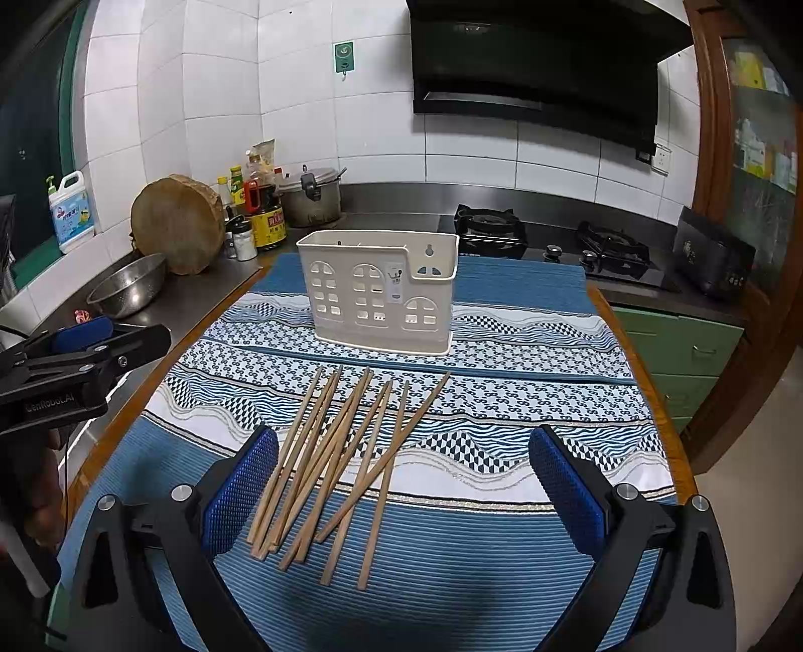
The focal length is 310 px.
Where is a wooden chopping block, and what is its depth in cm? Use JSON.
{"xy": [176, 213], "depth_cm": 62.2}
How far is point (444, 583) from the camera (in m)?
0.185
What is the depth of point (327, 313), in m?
0.406
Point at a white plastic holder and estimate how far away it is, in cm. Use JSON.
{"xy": [380, 291], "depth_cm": 36.0}
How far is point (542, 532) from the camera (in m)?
0.209
